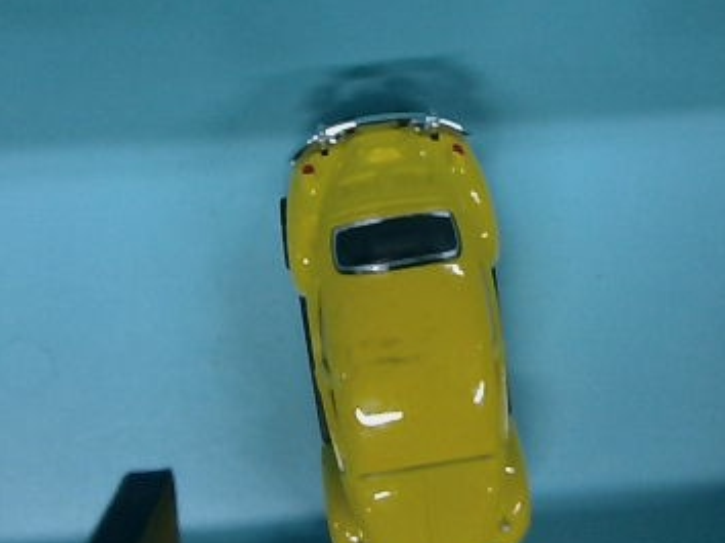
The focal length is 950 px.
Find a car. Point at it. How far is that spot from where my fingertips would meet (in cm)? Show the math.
Where the fingertips would meet: pixel (461, 486), depth ≈ 16.0 cm
Car: pixel (390, 220), depth ≈ 19.2 cm
Ahead = object depth - fingertip depth = 19.2 - 16.0 = 3.2 cm
Right of the fingertips ≈ -1.2 cm
Down from the fingertips ≈ -4.2 cm
Straight-line distance = √(ahead² + right² + down²) = √(3.2² + (-1.2)² + (-4.2)²) = 5.4 cm
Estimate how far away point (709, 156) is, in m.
0.226
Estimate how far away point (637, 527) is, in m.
0.241
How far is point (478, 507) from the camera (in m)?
0.201
